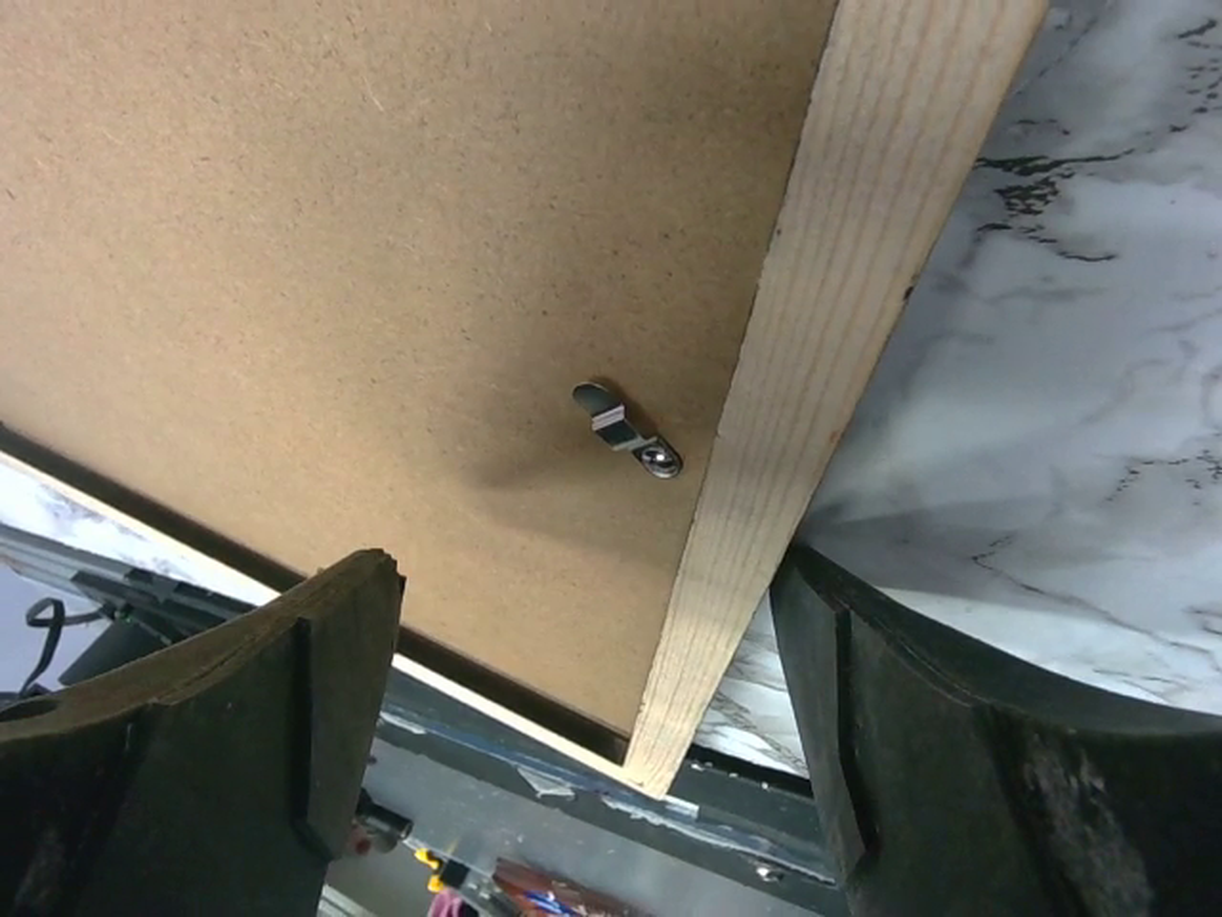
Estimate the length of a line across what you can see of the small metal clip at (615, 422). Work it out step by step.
Physical size ≈ 2.4 cm
Edges: (577, 386), (672, 477)
Size in pixels = √((672 − 577)² + (477 − 386)²) = 132 px
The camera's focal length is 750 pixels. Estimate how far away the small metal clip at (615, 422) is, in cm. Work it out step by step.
Distance = focal length × physical size ÷ size in pixels = 750 × 2.4 ÷ 132 = 13.6 cm
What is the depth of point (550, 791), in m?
0.375
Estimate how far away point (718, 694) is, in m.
0.213
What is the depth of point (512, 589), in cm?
20.4
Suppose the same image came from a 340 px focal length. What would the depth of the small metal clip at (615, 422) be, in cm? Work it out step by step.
Distance = focal length × physical size ÷ size in pixels = 340 × 2.4 ÷ 132 = 6.2 cm
